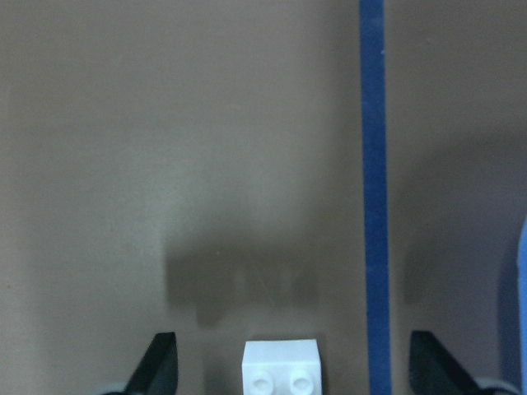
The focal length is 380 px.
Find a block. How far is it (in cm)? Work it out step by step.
Position in the image: (281, 365)
Edge pixels: (241, 367), (321, 367)
Apparent size = 321 − 241 = 80 px
True size ≈ 3.2 cm
Distance = focal length × true size ÷ apparent size = 380 × 3.2 ÷ 80 = 15.2 cm
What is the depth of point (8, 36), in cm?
15.4
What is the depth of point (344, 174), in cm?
15.8
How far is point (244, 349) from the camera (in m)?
0.170
